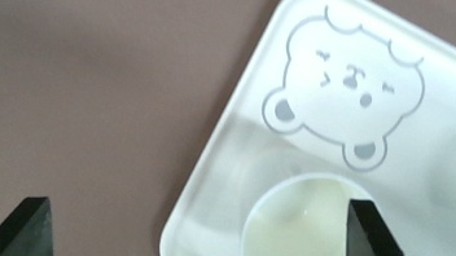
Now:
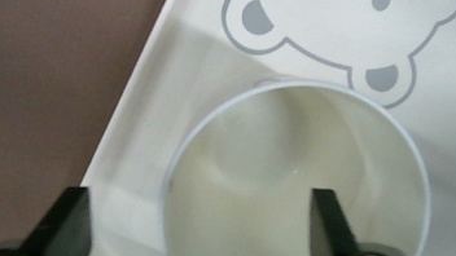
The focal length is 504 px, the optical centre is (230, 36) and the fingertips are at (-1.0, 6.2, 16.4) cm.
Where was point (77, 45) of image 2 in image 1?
[167, 125]
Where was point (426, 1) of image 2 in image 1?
[395, 101]
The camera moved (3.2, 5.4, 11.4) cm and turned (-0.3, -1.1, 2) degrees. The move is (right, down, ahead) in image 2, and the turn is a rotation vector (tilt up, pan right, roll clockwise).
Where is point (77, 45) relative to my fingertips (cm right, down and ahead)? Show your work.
In image 1: (167, 125)
Lens distortion: small
Without the rotation = (167, 125) rotated by (0.3, 1.1, -2) degrees = (180, 124)
Parallax in x = 180 - 77 = 103 px
Pixels from centre = 180 - 230 = -50 px
Depth = (focal length * move right - pixels from centre * move ahead) / parallax = (504 * 3.2 - (-50) * 11.4) / 103 = (1612.8 - (-570)) / 103 = 2182.8 / 103 = 21.2 cm
Right of the camera = (x - centre x) * depth / focal length = (77 - 230) * 21.2 / 504 = -6.4 cm
Down from the camera = (y - centre y) * depth / focal length = (45 - 36) * 21.2 / 504 = 0.4 cm
From the fingertips = (right, down, depth) - fingertips = (-6.4, 0.4, 21.2) - (-1.0, 6.2, 16.4) = (-5.4, -5.8, 4.8) cm
If I closed now, would that point be between the fingertips? no
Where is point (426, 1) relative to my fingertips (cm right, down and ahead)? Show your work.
In image 1: (395, 101)
Lens distortion: small
Without the rotation = (395, 101) rotated by (0.3, 1.1, -2) degrees = (408, 93)
Parallax in y = 93 - 1 = 92 px
Pixels from centre = 93 - 36 = 57 px
Depth = (focal length * move down - pixels from centre * move ahead) / parallax = (504 * 5.4 - 57 * 11.4) / 92 = (2721.6 - 649.8) / 92 = 2071.8 / 92 = 22.5 cm
Right of the camera = (x - centre x) * depth / focal length = (426 - 230) * 22.5 / 504 = 8.8 cm
Down from the camera = (y - centre y) * depth / focal length = (1 - 36) * 22.5 / 504 = -1.6 cm
From the fingertips = (right, down, depth) - fingertips = (8.8, -1.6, 22.5) - (-1.0, 6.2, 16.4) = (9.8, -7.8, 6.1) cm
If I closed now, would that point be between the fingertips? no
